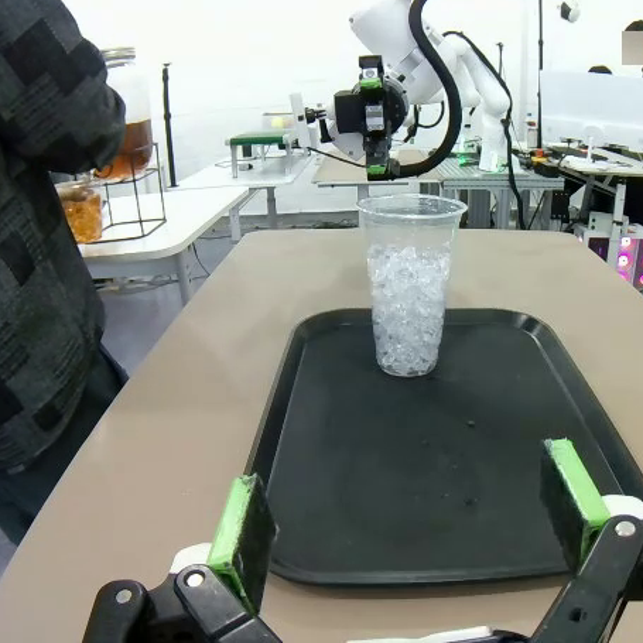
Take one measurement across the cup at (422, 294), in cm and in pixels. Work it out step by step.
Real size ~ 15.8 cm
Endpoints: (411, 196), (432, 370)
Apparent size = sqrt((432 - 411)**2 + (370 - 196)**2) = 175 px
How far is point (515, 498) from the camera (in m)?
0.318
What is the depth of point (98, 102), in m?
0.414
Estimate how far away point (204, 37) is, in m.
3.033
